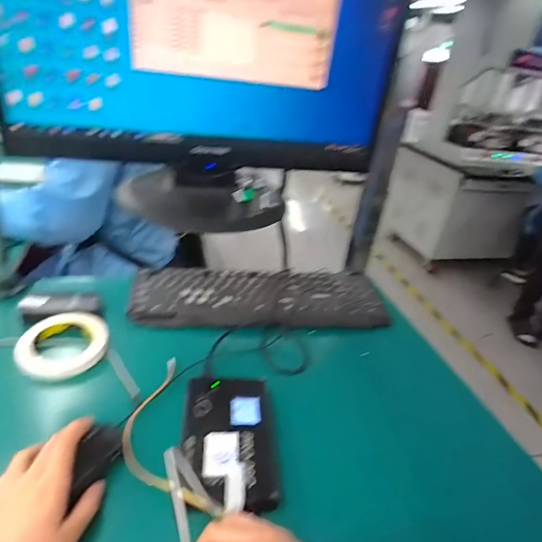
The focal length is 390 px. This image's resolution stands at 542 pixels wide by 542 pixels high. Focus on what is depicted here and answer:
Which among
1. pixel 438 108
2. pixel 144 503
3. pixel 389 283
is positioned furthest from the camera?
pixel 438 108

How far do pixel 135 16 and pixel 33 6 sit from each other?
102mm

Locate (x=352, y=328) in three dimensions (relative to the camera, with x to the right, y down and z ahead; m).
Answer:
(0.138, 0.097, 0.666)

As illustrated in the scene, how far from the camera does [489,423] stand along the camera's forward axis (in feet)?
1.622

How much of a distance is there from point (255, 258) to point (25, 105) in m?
1.506

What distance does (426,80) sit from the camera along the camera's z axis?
2464 millimetres

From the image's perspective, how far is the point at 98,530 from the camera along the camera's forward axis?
0.351 meters

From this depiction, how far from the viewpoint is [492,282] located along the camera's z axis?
230.3 cm

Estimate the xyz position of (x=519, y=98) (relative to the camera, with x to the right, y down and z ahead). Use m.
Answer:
(1.484, -1.028, 2.357)

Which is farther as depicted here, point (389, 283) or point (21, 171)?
point (389, 283)

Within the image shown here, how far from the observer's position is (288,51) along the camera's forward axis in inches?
19.53

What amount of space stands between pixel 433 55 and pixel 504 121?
0.610 meters

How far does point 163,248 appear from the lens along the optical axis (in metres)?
1.068

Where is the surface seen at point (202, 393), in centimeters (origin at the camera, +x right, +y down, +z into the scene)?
(-8.3, 14.8, 47.6)

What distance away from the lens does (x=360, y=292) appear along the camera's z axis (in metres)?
0.705

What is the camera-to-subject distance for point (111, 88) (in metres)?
0.471

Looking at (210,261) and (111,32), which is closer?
(111,32)

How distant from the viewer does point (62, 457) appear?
344 millimetres

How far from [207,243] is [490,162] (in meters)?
1.568

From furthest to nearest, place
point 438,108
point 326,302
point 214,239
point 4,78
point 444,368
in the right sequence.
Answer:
point 438,108 > point 214,239 > point 326,302 > point 444,368 > point 4,78

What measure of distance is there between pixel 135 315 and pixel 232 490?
1.014ft

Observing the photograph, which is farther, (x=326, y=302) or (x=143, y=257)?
(x=143, y=257)

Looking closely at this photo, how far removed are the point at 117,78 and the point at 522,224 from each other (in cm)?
218.0
